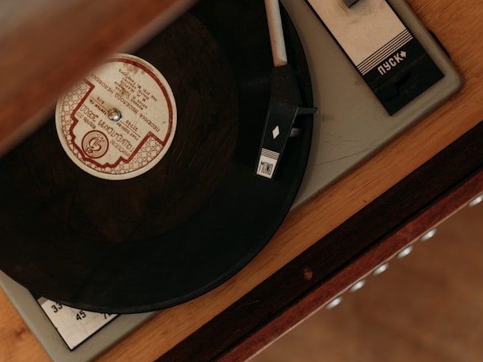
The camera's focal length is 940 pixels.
### Using depth, how far is the vinyl record label at (117, 120) from the black vinyl record at (173, 195)? In inches, please. Digits only.
3.0

### how wide the vinyl record label is? In inches, please. Digits only.
3.8

### How far is the black vinyl record from where the picture was taken? In inches, please. Digits only.
28.3

